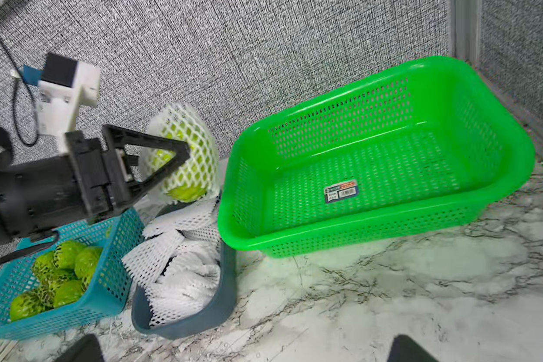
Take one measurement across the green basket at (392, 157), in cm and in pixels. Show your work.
Physical span ≈ 23.6 cm
Edge pixels: (354, 82), (386, 237)
Span in the image = √((386 − 354)² + (237 − 82)²) = 158 px
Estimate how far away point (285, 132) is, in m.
0.530
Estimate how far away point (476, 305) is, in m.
0.321
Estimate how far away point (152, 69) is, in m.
0.590
